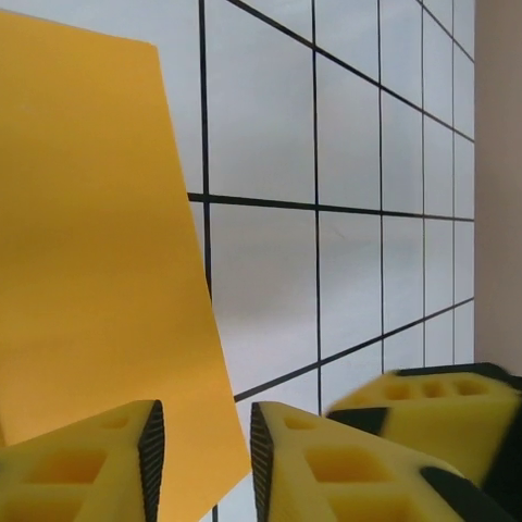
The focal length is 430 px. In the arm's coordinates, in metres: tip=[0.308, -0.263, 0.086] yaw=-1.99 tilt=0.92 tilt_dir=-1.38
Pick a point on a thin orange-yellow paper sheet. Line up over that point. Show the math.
Thin orange-yellow paper sheet: at (45, 124)
Where the gripper would land: (44, 366)
Gap right in the image ≈ -0.001 m
Gap up in the image ≈ 0.083 m
Image right, in the arm's axes = (cos(yaw), sin(yaw)) = (cos(-1.99), sin(-1.99)) = (-0.407, -0.913)
Image up, in the arm's axes = (-sin(yaw), cos(yaw)) = (0.913, -0.407)
Move = gap right × image right + gap up × image up = -0.001 × (-0.407, -0.913) + 0.083 × (0.913, -0.407) = (0.076, -0.033) m
Goal = tip + move = (0.308, -0.263) + (0.076, -0.033) = (0.384, -0.296) m
Length of the move = √(0.076² + (-0.033)²) = 0.083 m
Lined up already (within 0.02 m)? 0.083 ≥ 0.02, so no
